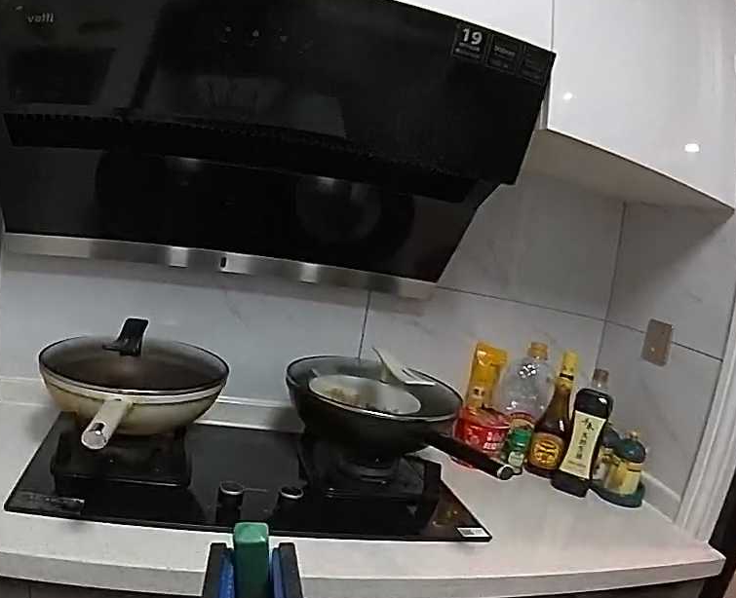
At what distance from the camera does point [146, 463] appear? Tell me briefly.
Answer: The range from the camera to point [146, 463] is 0.917 m.
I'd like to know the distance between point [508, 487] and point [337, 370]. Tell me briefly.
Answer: The distance of point [508, 487] from point [337, 370] is about 0.439 m.
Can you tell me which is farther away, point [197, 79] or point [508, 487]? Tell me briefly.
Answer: Of point [197, 79] and point [508, 487], the one with the larger depth is point [508, 487].
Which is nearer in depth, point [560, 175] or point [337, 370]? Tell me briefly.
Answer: Looking at point [560, 175] and point [337, 370], the camera sits closer to point [337, 370].
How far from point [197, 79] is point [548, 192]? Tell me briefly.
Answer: Going straight from point [548, 192] to point [197, 79] covers 0.916 m.
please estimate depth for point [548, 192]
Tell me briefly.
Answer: Point [548, 192] lies at roughly 1.432 m from the camera.
